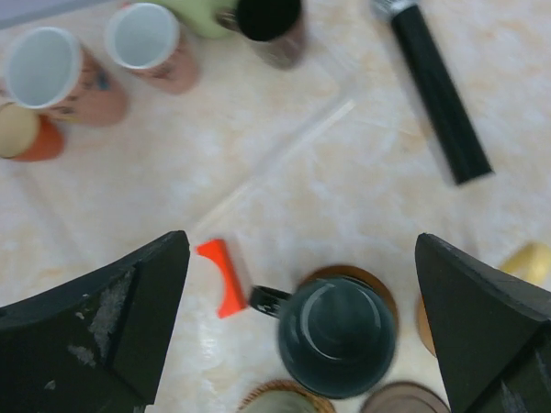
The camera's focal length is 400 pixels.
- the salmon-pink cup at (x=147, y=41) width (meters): 0.07
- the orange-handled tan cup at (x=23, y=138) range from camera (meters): 0.42
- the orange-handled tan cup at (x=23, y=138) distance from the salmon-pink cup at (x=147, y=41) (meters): 0.17
